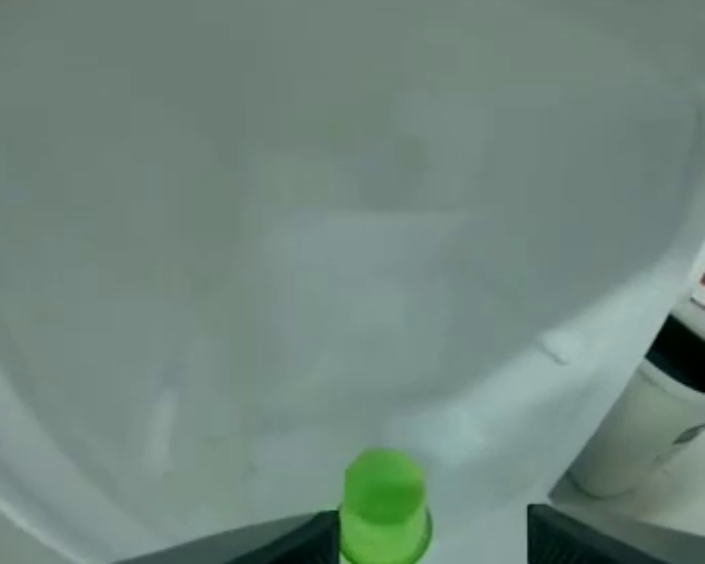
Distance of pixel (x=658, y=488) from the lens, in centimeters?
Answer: 22.0 cm
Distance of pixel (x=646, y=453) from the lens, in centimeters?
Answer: 19.5 cm
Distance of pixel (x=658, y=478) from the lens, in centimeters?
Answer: 23.1 cm
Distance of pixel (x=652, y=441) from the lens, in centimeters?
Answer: 19.0 cm
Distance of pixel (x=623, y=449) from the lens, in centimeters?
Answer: 21.0 cm
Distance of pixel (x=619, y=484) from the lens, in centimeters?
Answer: 21.7 cm
